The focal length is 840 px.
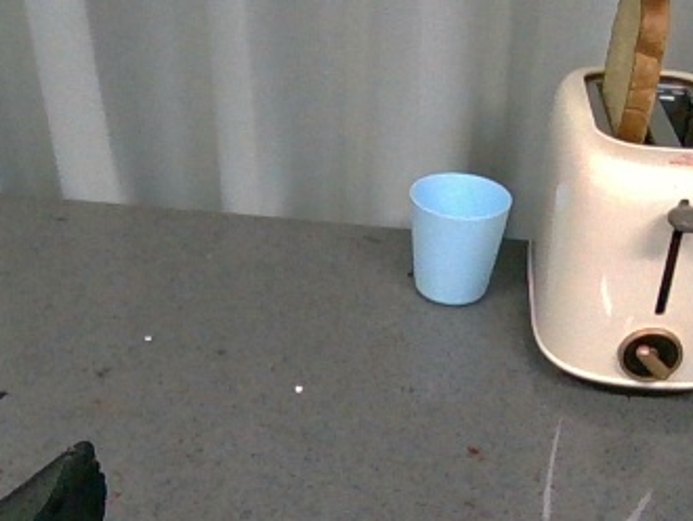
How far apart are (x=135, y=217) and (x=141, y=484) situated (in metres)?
0.36

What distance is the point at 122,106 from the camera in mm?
757

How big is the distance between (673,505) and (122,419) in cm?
33.6

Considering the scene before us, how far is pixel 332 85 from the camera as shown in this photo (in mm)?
734

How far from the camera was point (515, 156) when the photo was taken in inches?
28.62

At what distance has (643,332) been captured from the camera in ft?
1.70

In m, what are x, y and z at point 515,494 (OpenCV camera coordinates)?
(0.097, 0.134, 0.472)

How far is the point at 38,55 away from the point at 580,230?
49.4cm

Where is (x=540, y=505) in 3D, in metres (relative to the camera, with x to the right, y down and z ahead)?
(0.110, 0.139, 0.466)

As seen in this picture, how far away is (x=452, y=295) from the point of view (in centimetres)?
64.6

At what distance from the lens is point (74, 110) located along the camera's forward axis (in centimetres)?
75.8

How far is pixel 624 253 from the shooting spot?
1.642ft

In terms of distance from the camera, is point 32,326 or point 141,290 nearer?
point 32,326

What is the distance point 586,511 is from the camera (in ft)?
1.51

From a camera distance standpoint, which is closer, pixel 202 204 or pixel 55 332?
pixel 55 332

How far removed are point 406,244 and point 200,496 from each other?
0.34m

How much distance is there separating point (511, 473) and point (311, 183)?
371mm

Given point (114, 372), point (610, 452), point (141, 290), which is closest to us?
point (610, 452)

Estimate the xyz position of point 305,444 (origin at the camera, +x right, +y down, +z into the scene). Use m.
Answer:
(-0.025, 0.112, 0.509)

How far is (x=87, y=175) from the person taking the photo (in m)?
0.79

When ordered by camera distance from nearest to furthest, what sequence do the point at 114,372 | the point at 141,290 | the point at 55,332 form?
the point at 114,372 < the point at 55,332 < the point at 141,290

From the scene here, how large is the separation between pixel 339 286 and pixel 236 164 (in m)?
0.17

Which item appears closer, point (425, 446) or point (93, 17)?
point (425, 446)
